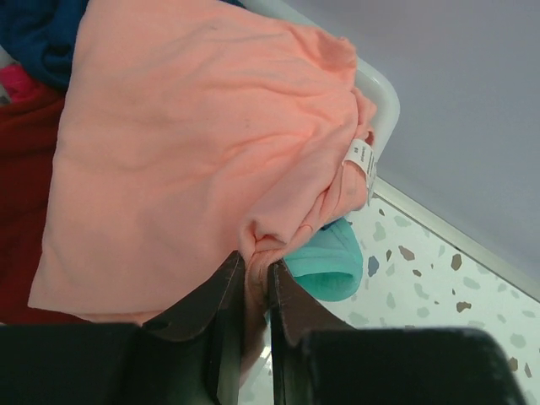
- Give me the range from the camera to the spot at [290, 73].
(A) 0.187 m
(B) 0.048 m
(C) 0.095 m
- A
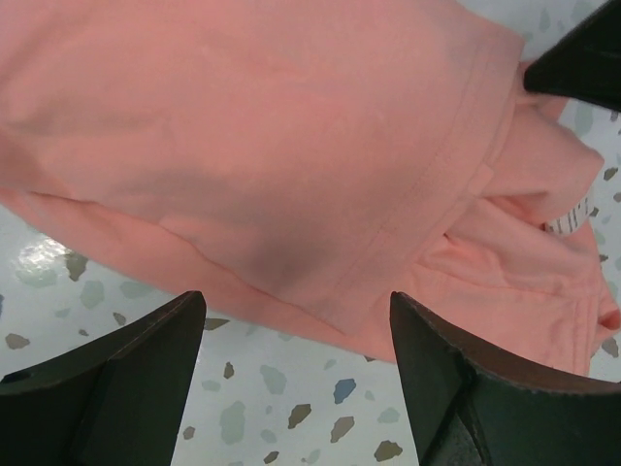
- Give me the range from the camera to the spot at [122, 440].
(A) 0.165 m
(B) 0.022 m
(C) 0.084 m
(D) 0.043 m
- C
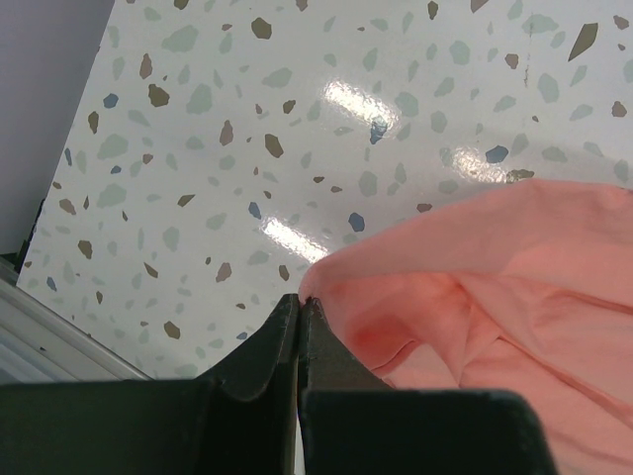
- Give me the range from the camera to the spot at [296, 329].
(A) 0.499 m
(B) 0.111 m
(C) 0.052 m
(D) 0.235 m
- B
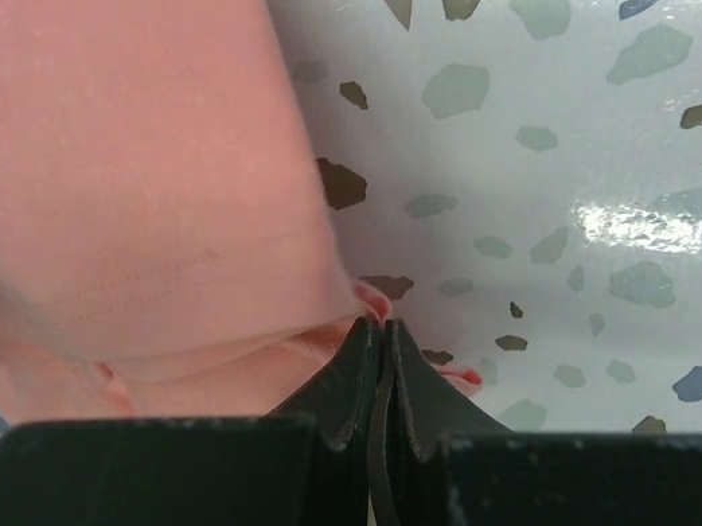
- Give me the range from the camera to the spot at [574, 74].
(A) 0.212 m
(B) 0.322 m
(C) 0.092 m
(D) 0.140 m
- D
